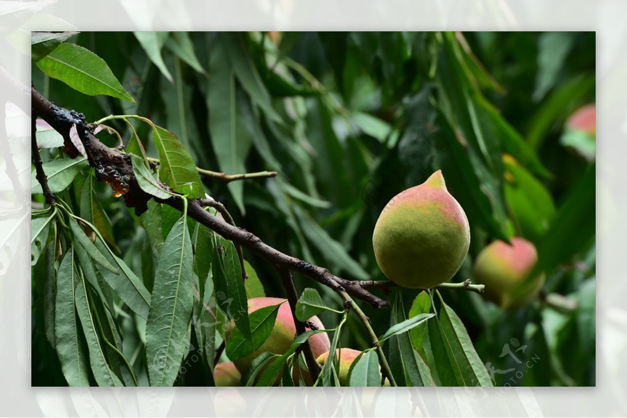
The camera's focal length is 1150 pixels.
What's the actual width across the green leaf seen at (x=170, y=307)? Measure in mm.
25 millimetres
Is the pale green peach seen at (x=421, y=236) small enough across to fit a 90 millimetres opening?
yes
Estimate the real-world distance between the green leaf seen at (x=170, y=307) and the brown woody branch seen at (x=137, y=198). Measure in mm.
81 millimetres
The green leaf seen at (x=170, y=307): how long? Measure in mm.
103 millimetres
How far back from the lens is the pale green peach seen at (x=421, y=236)? Measure in mm.
694 millimetres
